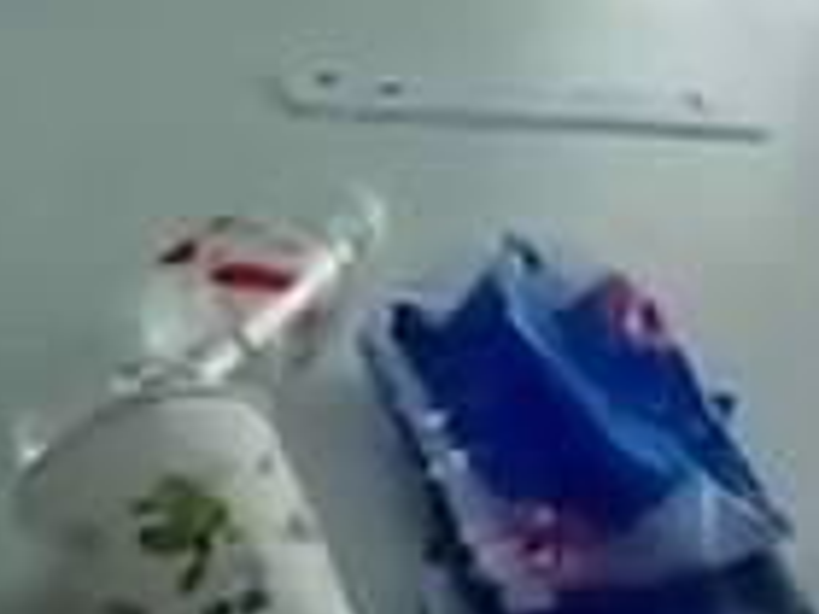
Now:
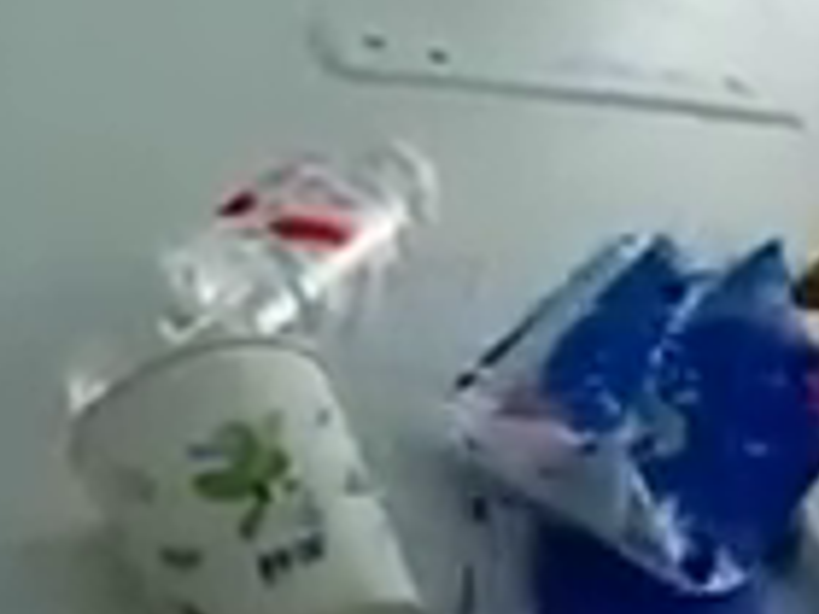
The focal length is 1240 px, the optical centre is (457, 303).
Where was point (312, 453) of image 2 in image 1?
[255, 502]
